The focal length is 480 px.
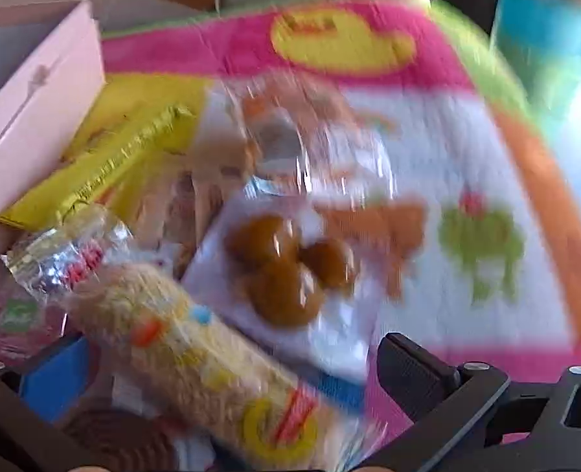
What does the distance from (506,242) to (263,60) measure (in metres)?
0.22

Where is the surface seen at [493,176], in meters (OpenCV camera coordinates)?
(0.118, -0.033, 0.258)

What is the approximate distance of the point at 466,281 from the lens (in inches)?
8.08

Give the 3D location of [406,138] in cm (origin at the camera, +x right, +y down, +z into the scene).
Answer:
(7.1, -5.8, 28.1)

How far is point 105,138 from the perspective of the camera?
23.6 centimetres

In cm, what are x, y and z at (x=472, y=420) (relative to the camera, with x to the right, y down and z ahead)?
(3.1, 3.1, 7.3)

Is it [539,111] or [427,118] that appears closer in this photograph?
[427,118]

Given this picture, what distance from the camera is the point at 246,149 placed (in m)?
0.22

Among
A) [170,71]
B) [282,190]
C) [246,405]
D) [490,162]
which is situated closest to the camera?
[246,405]

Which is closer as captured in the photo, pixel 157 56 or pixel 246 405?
pixel 246 405

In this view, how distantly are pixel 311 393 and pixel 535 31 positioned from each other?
1240mm

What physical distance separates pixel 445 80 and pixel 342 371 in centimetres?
25.3

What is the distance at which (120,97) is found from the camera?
0.30 meters

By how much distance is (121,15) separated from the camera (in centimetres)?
64.4

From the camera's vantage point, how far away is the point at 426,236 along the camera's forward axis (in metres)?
0.23

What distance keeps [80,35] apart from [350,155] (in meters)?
0.18

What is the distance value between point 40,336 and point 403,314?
0.15 m

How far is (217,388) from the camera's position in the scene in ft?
0.45

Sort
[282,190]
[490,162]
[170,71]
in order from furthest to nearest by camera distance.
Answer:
[170,71] > [490,162] > [282,190]

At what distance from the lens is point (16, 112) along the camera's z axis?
7.62 inches

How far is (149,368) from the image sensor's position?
0.14 m

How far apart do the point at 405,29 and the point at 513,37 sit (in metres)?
0.92

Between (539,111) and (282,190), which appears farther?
(539,111)
